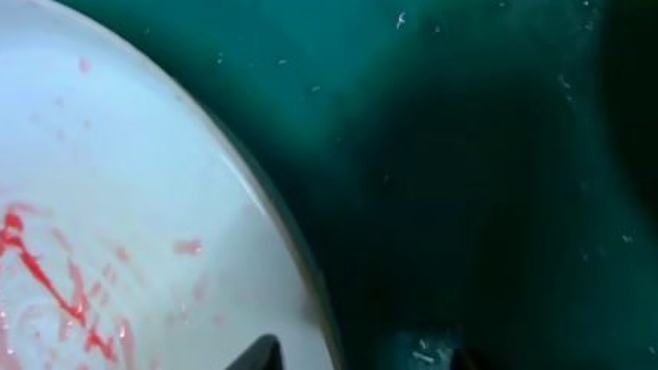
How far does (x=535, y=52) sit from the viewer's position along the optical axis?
87mm

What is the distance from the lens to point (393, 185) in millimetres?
98

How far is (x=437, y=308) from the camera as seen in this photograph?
0.321 feet

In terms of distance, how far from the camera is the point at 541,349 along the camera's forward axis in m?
0.09

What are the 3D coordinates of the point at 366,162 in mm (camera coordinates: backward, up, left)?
(-100, 5, -8)

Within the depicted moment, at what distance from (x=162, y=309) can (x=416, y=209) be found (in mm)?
63

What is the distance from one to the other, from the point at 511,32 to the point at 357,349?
0.231 ft

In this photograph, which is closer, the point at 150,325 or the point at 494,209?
the point at 494,209

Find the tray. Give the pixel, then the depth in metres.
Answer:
(491, 216), 0.093 metres

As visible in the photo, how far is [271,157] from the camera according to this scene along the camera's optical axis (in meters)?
0.11

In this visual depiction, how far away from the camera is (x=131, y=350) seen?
0.12 metres

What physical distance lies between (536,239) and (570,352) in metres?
0.02

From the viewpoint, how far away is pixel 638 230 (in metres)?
0.08

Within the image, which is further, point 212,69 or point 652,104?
point 212,69

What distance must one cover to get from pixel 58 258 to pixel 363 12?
94 mm

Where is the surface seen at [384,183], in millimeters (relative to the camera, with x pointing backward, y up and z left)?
(-99, 0, -11)

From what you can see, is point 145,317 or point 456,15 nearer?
point 456,15

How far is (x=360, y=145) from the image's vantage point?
3.93 inches
